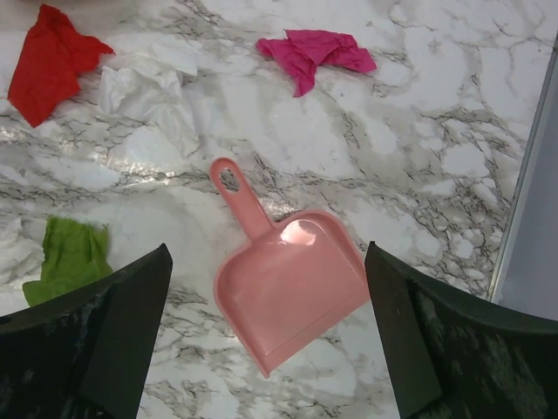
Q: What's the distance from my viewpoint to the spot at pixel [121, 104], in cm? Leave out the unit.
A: 30.9
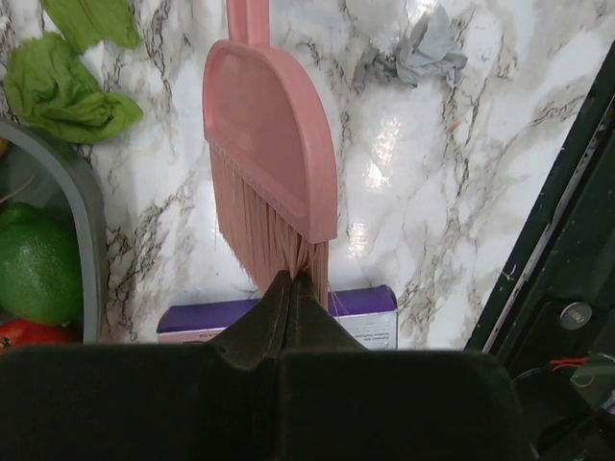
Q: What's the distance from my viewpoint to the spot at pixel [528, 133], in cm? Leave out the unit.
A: 28.4
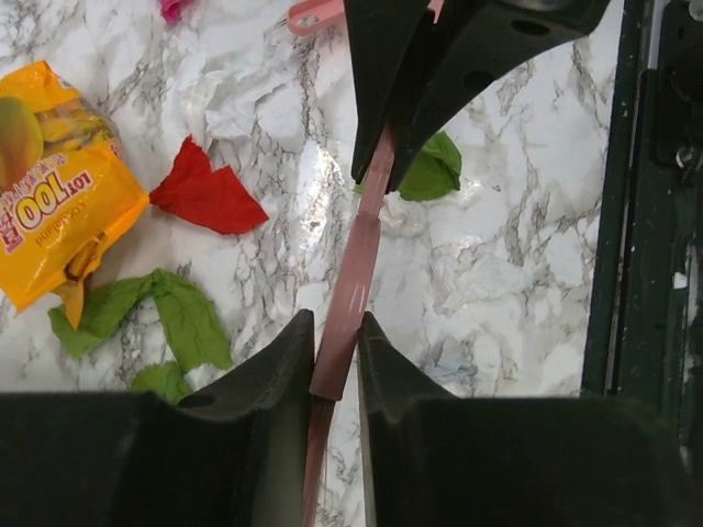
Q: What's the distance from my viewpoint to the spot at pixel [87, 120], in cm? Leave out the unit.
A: 34.7
